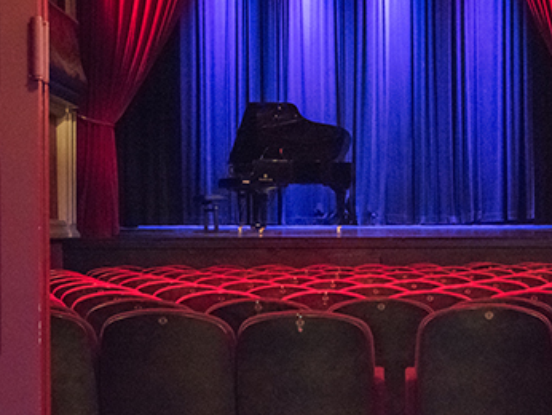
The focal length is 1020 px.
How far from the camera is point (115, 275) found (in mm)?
5939

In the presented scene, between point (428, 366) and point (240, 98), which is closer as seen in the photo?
point (428, 366)

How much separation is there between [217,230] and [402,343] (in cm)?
687

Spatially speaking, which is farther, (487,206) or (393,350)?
(487,206)

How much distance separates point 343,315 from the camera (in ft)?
10.1

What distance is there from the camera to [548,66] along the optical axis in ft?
38.7

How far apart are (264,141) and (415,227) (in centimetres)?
263

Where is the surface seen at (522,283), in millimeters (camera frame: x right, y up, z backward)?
(1125, -345, -4558)

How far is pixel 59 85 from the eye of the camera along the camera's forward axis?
9.05 meters

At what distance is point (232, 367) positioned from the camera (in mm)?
3036

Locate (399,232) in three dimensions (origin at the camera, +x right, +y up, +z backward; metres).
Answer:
(1.22, -0.24, -9.92)

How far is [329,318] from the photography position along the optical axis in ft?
9.64

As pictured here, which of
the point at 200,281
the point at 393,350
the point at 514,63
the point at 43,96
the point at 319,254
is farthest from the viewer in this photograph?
the point at 514,63

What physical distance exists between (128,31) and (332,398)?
7.55 metres

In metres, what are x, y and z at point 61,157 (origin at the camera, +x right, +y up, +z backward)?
(-2.02, 0.47, -9.81)

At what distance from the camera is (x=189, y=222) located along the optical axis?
12.3m

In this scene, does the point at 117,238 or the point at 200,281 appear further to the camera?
the point at 117,238

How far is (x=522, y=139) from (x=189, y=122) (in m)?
4.05

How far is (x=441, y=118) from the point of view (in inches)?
494

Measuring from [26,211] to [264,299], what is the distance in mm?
1518

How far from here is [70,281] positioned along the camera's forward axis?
500cm

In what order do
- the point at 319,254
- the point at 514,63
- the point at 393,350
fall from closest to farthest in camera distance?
the point at 393,350 < the point at 319,254 < the point at 514,63

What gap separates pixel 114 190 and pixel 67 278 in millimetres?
4371
